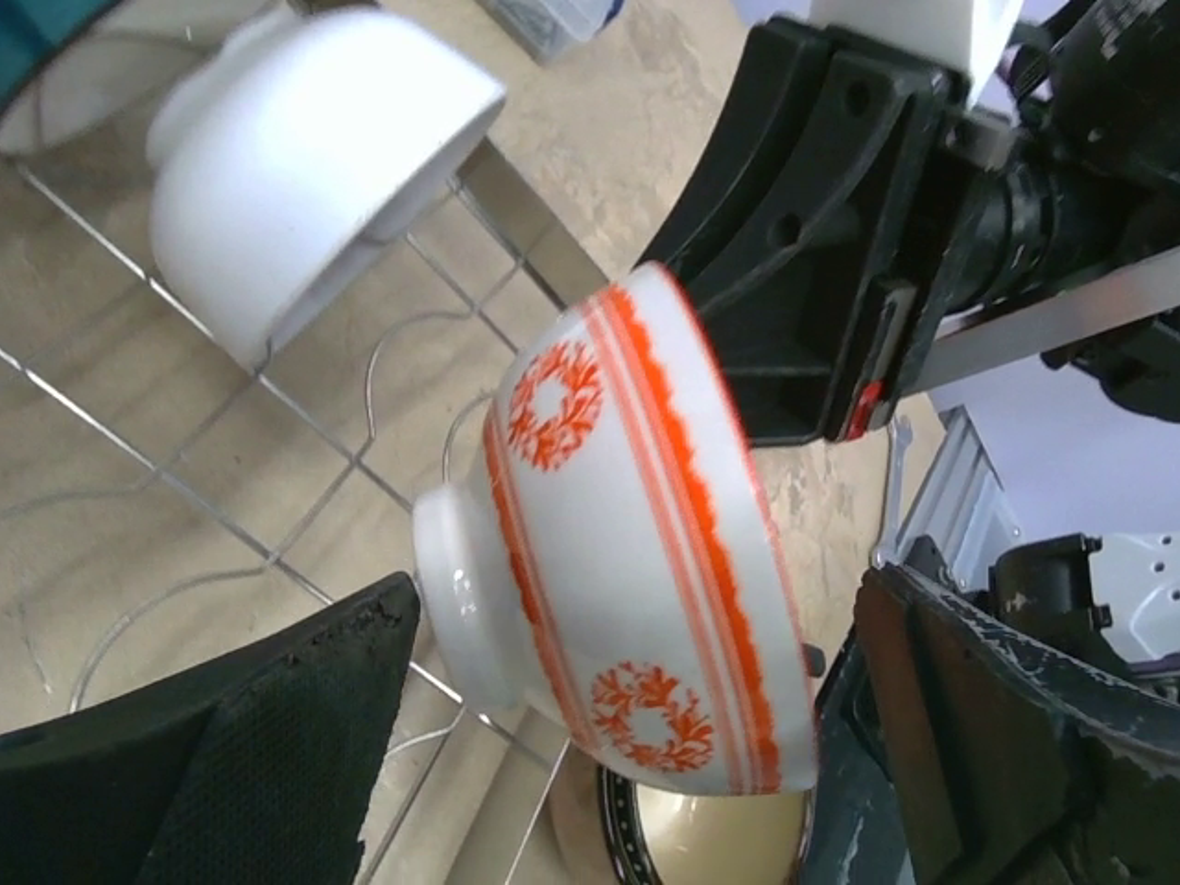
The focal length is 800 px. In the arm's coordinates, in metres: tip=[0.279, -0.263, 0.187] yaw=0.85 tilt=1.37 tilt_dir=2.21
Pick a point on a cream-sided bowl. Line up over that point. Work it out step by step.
Cream-sided bowl: at (640, 644)
Where the gripper would land: (272, 688)
Offset right in the image ≈ -0.014 m, after correcting for the viewing angle (in raw pixels, the point is right of the landing spot)
Offset up in the image ≈ -0.015 m, after correcting for the viewing angle (in raw pixels, the point is above the landing spot)
Image right, in the arm's axes = (cos(yaw), sin(yaw)) = (cos(0.85), sin(0.85)) = (0.660, 0.751)
Image up, in the arm's axes = (-sin(yaw), cos(yaw)) = (-0.751, 0.660)
Move = offset right · image right + offset up · image up = -0.014 · (0.660, 0.751) + (-0.015) · (-0.751, 0.660) = (0.002, -0.020) m
Target = tip + move = (0.279, -0.263) + (0.002, -0.020) = (0.281, -0.283) m
Distance to move = √(0.002² + (-0.020)²) = 0.02010 m
Lined up before the move (within 0.02 m)? 0.02010 ≥ 0.02, so no
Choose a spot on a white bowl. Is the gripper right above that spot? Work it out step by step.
White bowl: at (316, 137)
Where the gripper would land: (272, 688)
Offset right in the image ≈ -0.063 m, after correcting for the viewing angle (in raw pixels, the point is right of the landing spot)
Offset up in the image ≈ 0.104 m
Image right, in the arm's axes = (cos(yaw), sin(yaw)) = (cos(0.85), sin(0.85)) = (0.660, 0.751)
Image up, in the arm's axes = (-sin(yaw), cos(yaw)) = (-0.751, 0.660)
Move = offset right · image right + offset up · image up = -0.063 · (0.660, 0.751) + 0.104 · (-0.751, 0.660) = (-0.120, 0.021) m
Target = tip + move = (0.279, -0.263) + (-0.120, 0.021) = (0.159, -0.242) m
Distance to move = √((-0.120)² + 0.021²) = 0.122 m
Lined up (within 0.02 m)? 0.122 ≥ 0.02, so no
